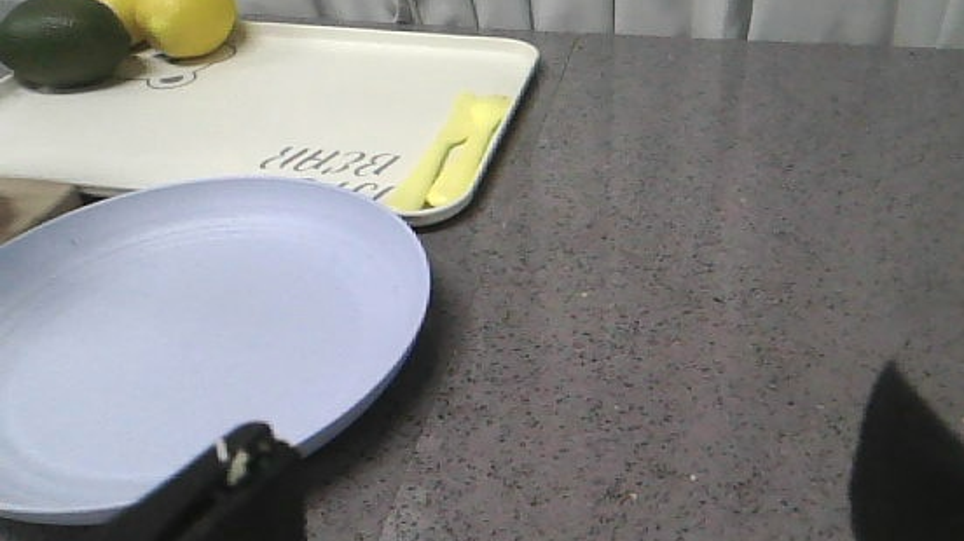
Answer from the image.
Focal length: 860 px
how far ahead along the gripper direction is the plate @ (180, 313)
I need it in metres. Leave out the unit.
0.284
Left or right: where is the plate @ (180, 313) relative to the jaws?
left
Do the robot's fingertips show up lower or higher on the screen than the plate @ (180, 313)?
lower
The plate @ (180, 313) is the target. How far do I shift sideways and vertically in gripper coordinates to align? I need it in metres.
left: 0.187, down: 0.110
